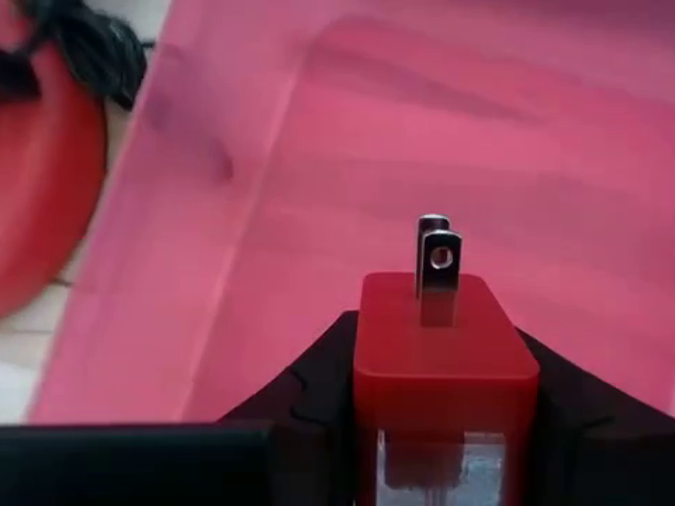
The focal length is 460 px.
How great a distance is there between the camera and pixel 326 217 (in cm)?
17.1

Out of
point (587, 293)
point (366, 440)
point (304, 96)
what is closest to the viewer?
point (366, 440)

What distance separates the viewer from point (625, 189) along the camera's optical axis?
0.15 m

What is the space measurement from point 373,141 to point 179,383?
0.379 ft

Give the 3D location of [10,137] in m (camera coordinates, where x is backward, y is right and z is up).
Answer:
(-0.166, -0.111, 0.040)

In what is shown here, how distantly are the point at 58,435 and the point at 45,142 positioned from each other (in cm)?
15.8

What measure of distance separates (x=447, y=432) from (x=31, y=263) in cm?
16.7

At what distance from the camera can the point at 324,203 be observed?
17.2 centimetres

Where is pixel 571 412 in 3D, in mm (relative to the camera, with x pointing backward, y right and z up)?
(-59, 32, -22)

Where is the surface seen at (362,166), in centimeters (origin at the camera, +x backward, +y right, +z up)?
(-17.0, 1.0, 3.2)

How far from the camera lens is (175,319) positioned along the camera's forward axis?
0.583ft

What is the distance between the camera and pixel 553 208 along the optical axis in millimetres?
158

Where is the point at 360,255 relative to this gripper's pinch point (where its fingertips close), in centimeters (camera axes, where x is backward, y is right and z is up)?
(-6.0, -1.2, 1.8)

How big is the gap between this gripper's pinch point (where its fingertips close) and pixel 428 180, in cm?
7.5

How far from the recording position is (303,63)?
17.4cm

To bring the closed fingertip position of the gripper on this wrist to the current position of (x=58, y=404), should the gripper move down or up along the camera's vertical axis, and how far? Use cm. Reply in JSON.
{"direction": "down", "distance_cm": 3.8}

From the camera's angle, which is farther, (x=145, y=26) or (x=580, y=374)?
(x=145, y=26)

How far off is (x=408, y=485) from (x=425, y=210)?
4.37 inches

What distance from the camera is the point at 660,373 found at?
14.7 centimetres

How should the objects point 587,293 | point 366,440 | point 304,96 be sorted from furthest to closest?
point 304,96
point 587,293
point 366,440

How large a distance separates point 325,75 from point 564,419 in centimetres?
15.1

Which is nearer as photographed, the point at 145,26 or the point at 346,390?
the point at 346,390

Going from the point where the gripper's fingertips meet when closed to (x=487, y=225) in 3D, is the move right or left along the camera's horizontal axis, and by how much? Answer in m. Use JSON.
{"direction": "right", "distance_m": 0.034}

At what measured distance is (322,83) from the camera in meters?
0.17

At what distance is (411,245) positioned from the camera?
165 millimetres

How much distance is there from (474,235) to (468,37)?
0.07 meters
